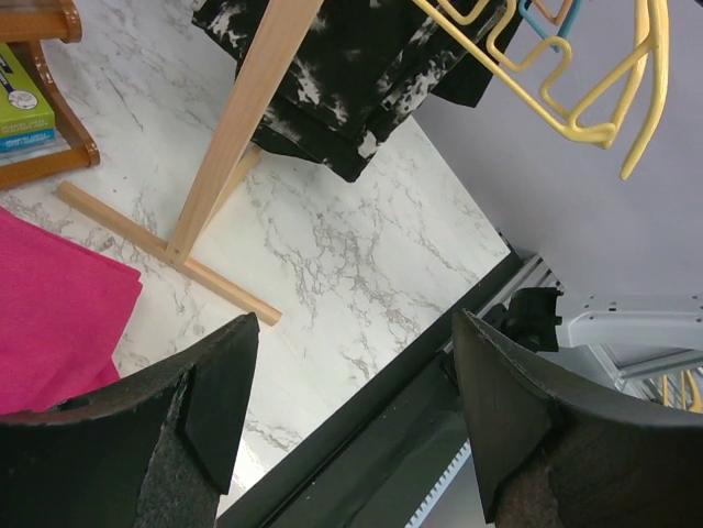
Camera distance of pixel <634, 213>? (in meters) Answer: About 0.754 meters.
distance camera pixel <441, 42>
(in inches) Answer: About 15.6 inches.
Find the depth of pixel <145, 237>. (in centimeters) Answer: About 47.2 centimeters.
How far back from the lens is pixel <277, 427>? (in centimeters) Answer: About 47.6 centimeters.
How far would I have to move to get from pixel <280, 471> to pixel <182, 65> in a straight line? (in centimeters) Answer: About 56.6 centimeters.
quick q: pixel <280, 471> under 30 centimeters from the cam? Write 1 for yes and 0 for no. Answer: 0
